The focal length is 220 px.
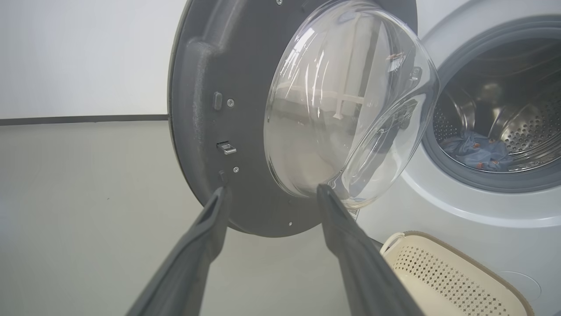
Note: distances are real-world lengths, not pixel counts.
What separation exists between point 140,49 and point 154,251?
117.2 cm

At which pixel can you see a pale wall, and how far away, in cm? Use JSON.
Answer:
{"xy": [79, 53], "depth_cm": 117.2}

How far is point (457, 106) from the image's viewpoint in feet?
2.27

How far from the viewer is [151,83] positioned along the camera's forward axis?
1.32 meters

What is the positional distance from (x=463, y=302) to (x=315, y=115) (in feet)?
2.05

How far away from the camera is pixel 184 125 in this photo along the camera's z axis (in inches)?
8.31

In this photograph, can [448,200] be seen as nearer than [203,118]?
No

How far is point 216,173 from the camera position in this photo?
24.3 cm

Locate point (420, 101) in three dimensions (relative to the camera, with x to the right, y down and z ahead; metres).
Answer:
(0.208, -0.077, 0.310)

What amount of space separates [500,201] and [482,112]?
1.157 ft

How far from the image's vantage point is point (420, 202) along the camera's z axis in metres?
0.54

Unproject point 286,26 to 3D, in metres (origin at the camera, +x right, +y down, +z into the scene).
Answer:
(0.008, -0.129, 0.214)

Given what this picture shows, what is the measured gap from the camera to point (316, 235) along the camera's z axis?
2.284 ft

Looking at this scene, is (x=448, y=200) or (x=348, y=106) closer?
(x=348, y=106)

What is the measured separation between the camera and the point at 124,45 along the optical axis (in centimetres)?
119.6

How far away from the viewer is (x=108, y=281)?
52.1cm

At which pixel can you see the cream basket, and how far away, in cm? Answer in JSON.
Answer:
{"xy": [438, 268], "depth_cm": 53.4}

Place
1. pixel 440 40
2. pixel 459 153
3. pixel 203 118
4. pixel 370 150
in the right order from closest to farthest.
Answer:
1. pixel 203 118
2. pixel 370 150
3. pixel 440 40
4. pixel 459 153

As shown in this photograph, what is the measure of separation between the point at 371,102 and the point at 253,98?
151 mm
